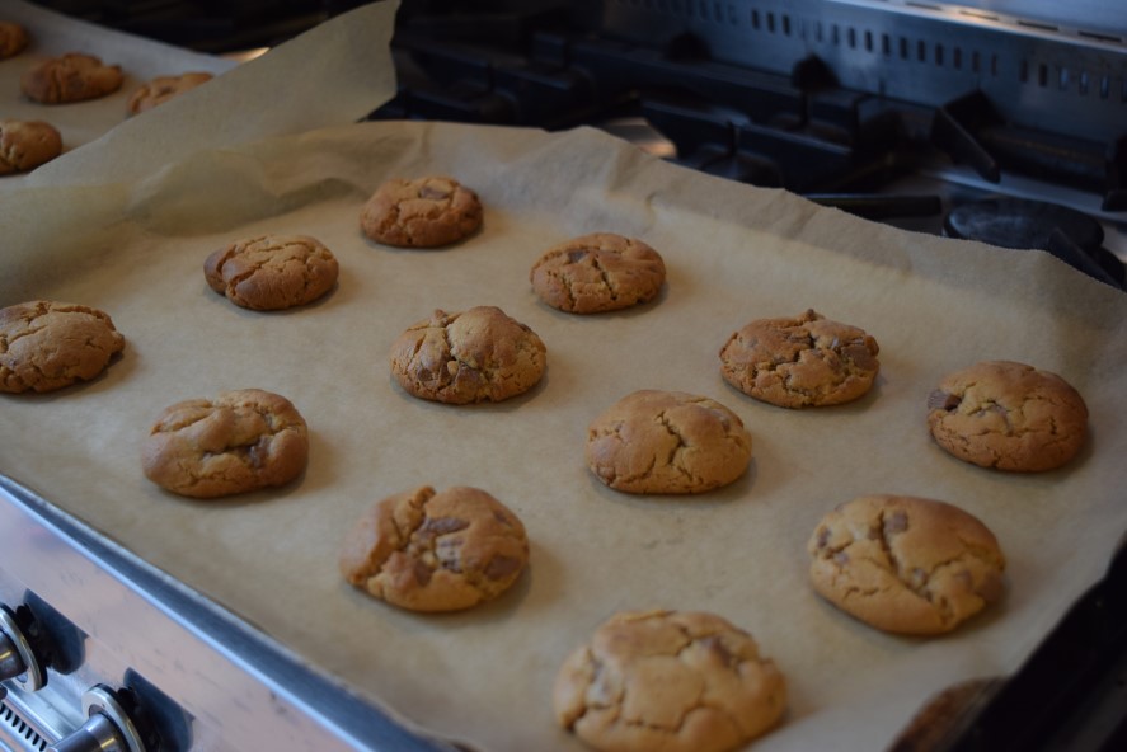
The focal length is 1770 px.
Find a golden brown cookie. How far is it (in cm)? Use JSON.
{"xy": [906, 563], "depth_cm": 60.3}
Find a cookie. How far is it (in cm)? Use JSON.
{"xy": [436, 549], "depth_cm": 62.3}
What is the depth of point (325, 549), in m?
0.645
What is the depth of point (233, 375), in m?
0.765
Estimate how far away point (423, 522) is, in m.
0.636
